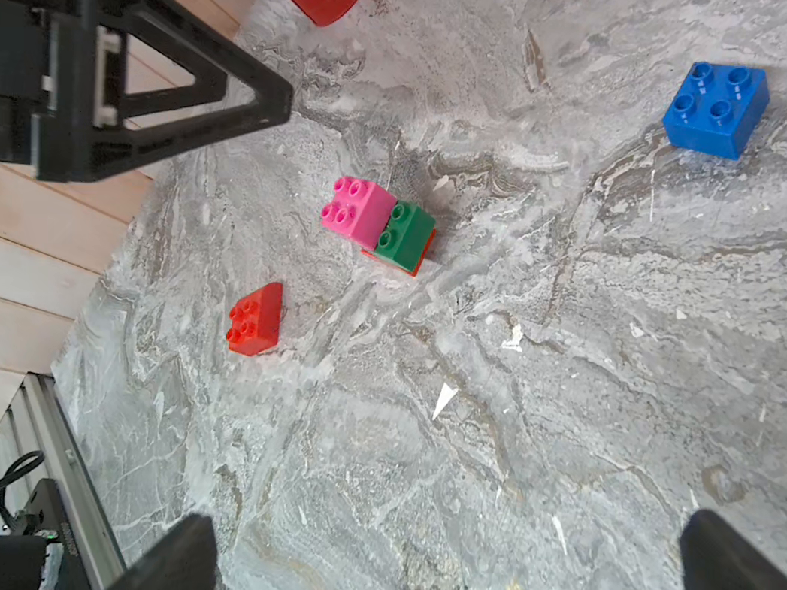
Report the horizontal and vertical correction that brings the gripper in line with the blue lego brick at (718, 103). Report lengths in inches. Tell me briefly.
4.5in right and 1.8in up.

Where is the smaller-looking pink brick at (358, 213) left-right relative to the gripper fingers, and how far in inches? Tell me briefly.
Maybe 2.2in left.

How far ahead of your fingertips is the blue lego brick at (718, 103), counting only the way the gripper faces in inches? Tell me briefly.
6.4in more.

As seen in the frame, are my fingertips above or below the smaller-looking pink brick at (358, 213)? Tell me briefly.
In the frame, the fingertips are below the smaller-looking pink brick at (358, 213).

